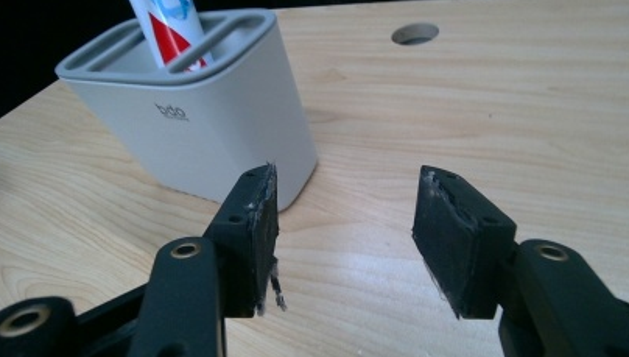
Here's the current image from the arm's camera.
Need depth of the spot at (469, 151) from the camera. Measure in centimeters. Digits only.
23
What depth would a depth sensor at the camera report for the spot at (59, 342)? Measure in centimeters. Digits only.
5
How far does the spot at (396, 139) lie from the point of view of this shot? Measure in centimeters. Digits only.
26
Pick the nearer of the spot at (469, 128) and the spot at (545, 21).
spot at (469, 128)
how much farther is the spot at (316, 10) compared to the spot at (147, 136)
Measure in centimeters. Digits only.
26
